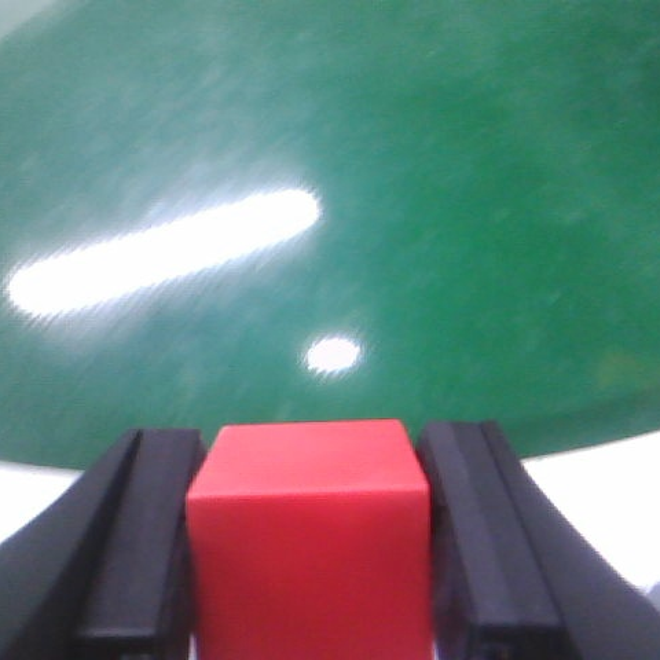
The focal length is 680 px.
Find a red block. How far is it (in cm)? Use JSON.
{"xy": [307, 512], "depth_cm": 9.5}
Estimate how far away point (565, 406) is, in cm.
36.8
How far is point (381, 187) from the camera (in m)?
0.44
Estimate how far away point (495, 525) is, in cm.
8.7
